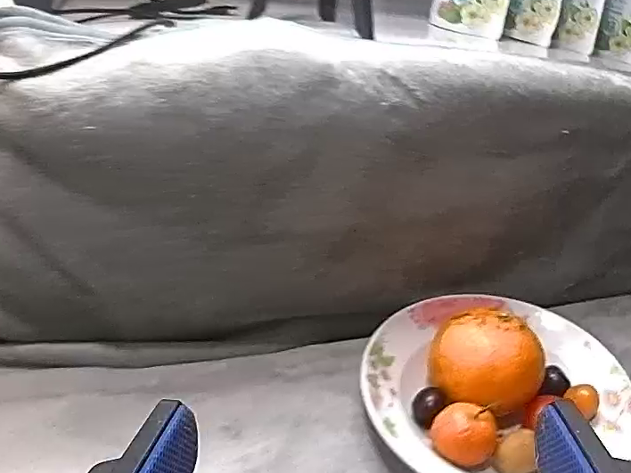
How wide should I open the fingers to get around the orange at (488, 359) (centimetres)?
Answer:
Close to 6.9 centimetres.
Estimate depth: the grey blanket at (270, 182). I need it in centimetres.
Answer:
Looks like 29.6 centimetres.
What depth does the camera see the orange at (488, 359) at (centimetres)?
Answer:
Looks like 30.5 centimetres.
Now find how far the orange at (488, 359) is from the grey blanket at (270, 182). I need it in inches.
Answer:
It's about 6.2 inches.
